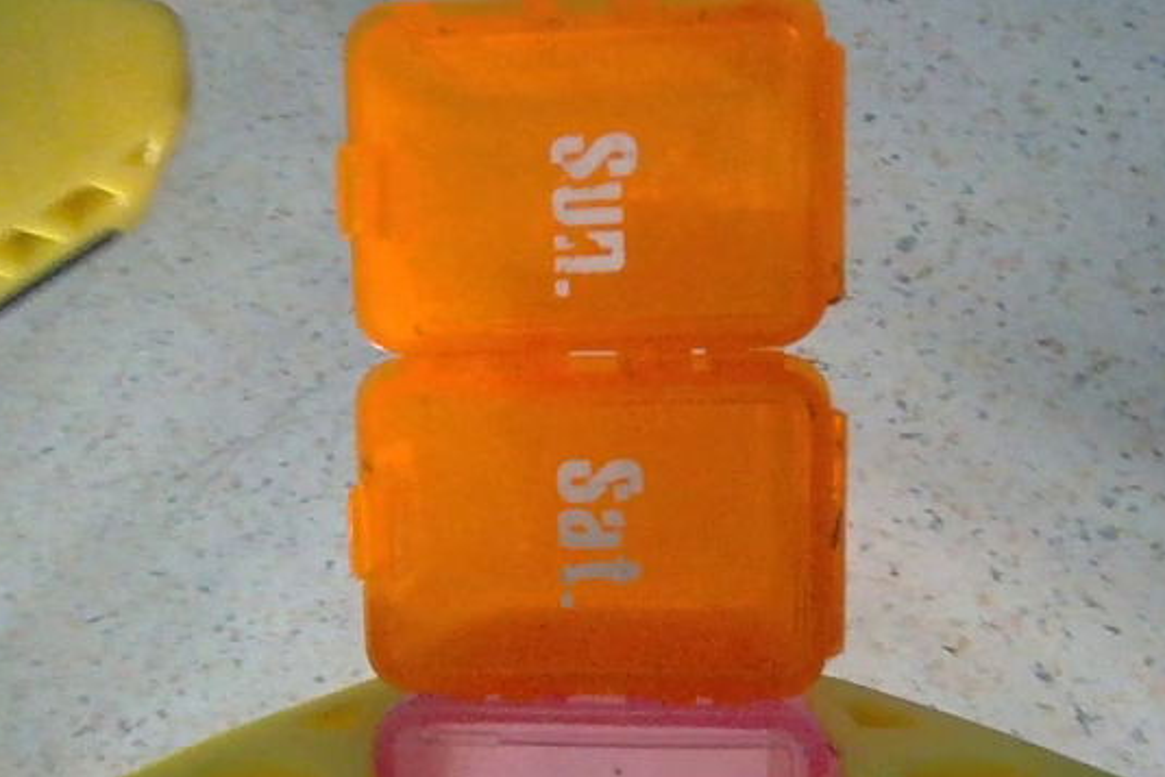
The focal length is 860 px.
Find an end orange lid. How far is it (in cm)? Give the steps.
Pixel: (580, 168)
Edge pixels: (338, 173), (843, 162)
Size in the image = √((843 − 338)² + (173 − 162)²) = 505 px
Physical size ≈ 4.2 cm
Distance = focal length × physical size ÷ size in the image = 860 × 4.2 ÷ 505 = 7.2 cm
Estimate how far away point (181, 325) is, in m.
0.33
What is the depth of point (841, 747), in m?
0.07
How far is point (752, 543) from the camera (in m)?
0.07
